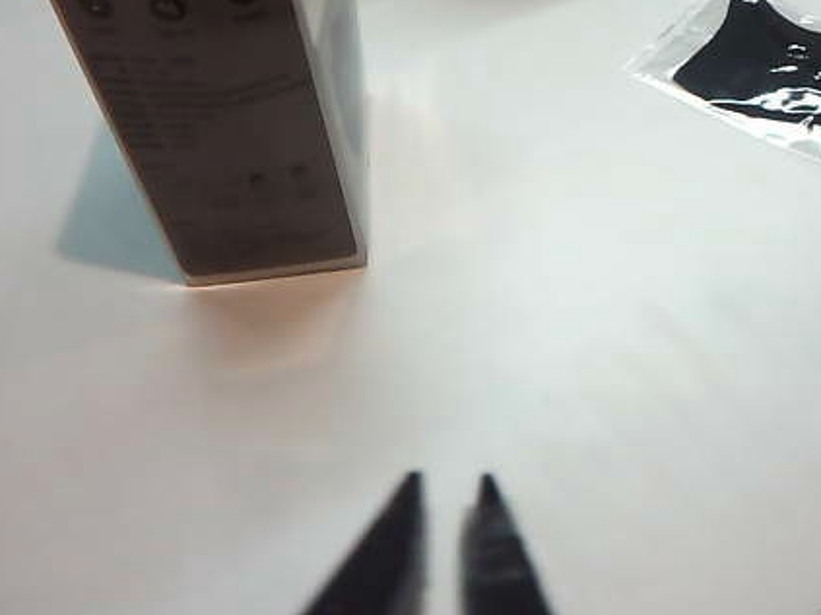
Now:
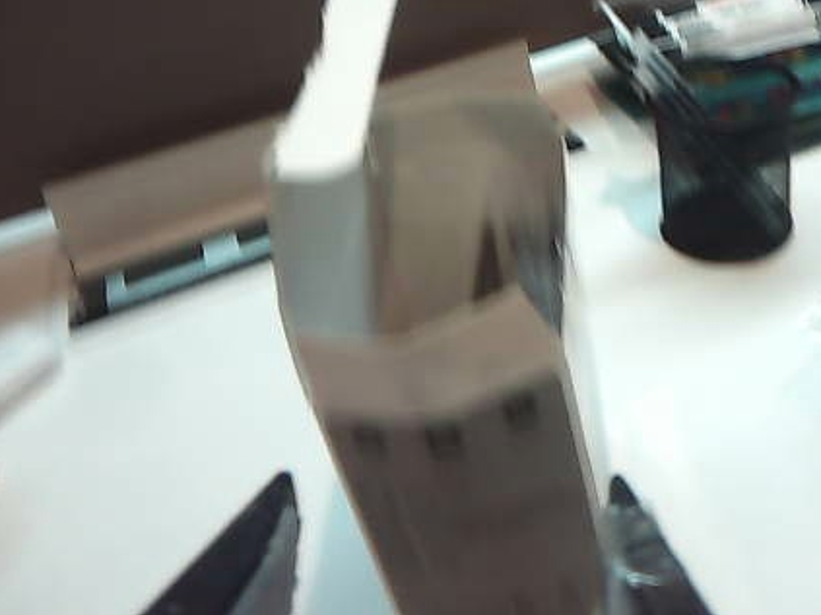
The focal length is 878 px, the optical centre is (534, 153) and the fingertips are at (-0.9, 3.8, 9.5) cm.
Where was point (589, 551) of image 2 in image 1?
[320, 136]
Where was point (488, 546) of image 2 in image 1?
[221, 122]
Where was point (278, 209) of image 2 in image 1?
out of view
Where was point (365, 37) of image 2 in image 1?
out of view
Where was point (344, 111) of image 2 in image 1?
out of view
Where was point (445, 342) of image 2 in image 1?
out of view
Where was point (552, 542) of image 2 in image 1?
[284, 124]
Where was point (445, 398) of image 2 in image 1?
out of view
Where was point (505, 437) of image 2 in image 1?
[230, 15]
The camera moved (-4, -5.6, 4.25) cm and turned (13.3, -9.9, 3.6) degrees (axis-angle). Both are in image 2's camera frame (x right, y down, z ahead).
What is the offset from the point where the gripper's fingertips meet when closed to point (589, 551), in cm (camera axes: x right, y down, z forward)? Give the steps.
In image 1: (320, 136)
Lens distortion: small
With the camera's turn undone = (320, 136) rotated by (-13.3, 9.9, -3.6) degrees = (479, 350)
Parallax in y = 350 - 551 = -201 px
Pixels from centre = 350 - 153 = 197 px
Depth = (focal length · move down - pixels from centre · move ahead) / parallax = (878 · (-5.6) - 197 · 4.25) / (-201) = (-4916.8 - 837.25) / (-201) = -5754.05 / (-201) = 28.6 cm
Right of the camera = (x - centre x) · depth / focal length = (589 - 534) · 28.6 / 878 = 1.8 cm
Down from the camera = (y - centre y) · depth / focal length = (551 - 153) · 28.6 / 878 = 13.0 cm
From the fingertips = (right, down, depth) - fingertips = (1.8, 13.0, 28.6) - (-0.9, 3.8, 9.5) = (2.7, 9.2, 19.1) cm
Between the fingers? no
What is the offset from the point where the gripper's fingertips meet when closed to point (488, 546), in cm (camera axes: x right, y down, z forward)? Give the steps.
In image 1: (221, 122)
Lens distortion: small
With the camera's turn undone = (221, 122) rotated by (-13.3, 9.9, -3.6) degrees = (385, 340)
Parallax in y = 340 - 546 = -206 px
Pixels from centre = 340 - 153 = 187 px
Depth = (focal length · move down - pixels from centre · move ahead) / parallax = (878 · (-5.6) - 187 · 4.25) / (-206) = (-4916.8 - 794.75) / (-206) = -5711.55 / (-206) = 27.7 cm
Right of the camera = (x - centre x) · depth / focal length = (488 - 534) · 27.7 / 878 = -1.5 cm
Down from the camera = (y - centre y) · depth / focal length = (546 - 153) · 27.7 / 878 = 12.4 cm
From the fingertips = (right, down, depth) - fingertips = (-1.5, 12.4, 27.7) - (-0.9, 3.8, 9.5) = (-0.6, 8.6, 18.2) cm
Between the fingers? no
